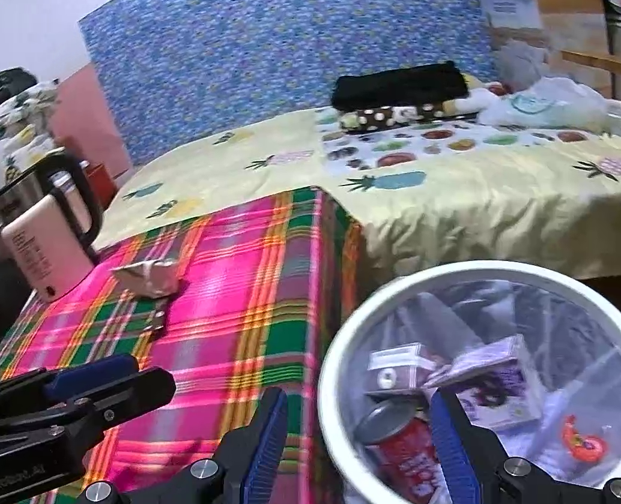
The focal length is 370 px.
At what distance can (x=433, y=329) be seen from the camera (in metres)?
0.33

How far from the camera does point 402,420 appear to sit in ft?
0.74

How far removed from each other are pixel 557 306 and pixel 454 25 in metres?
1.37

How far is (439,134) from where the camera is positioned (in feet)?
3.01

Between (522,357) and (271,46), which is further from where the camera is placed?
(271,46)

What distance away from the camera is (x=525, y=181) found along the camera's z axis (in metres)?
0.60

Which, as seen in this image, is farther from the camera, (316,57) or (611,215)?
(316,57)

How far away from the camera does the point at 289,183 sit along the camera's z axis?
32.82 inches

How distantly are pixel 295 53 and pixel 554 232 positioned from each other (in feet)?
3.86

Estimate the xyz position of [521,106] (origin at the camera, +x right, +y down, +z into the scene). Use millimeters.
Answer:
(560, -427, 851)

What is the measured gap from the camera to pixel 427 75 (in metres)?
1.02

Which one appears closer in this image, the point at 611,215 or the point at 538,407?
the point at 538,407

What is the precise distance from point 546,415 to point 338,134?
42.03 inches

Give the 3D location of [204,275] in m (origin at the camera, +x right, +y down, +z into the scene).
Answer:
(-0.127, 0.025, 0.432)

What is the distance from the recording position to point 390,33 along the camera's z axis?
1.24m

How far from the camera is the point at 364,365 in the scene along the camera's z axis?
282 millimetres

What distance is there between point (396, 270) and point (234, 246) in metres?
0.29

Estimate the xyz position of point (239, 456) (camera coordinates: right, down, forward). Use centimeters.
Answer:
(-1.9, 5.0, 8.2)

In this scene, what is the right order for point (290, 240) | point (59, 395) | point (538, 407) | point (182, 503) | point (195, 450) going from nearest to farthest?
point (182, 503), point (59, 395), point (538, 407), point (195, 450), point (290, 240)

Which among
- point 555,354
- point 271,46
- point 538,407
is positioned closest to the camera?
point 538,407

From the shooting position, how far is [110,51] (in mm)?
1292

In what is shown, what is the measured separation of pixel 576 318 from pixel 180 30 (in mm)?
1603

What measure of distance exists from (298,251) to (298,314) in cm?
10.4
